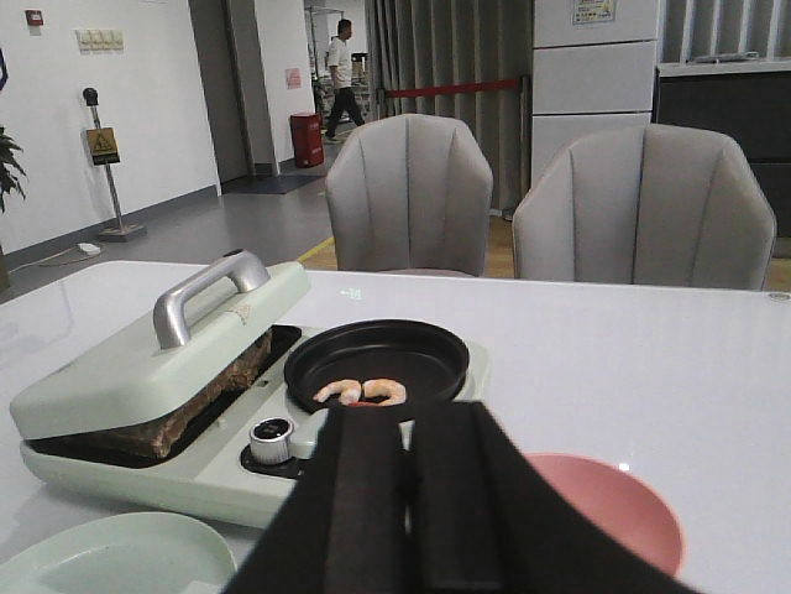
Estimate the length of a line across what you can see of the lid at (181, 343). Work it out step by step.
True span ≈ 26.0 cm
Edge pixels: (45, 437), (296, 264)
Apparent span = √((296 − 45)² + (437 − 264)²) = 305 px
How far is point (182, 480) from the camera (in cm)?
43.4
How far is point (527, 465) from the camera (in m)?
0.087
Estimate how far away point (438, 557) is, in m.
0.074
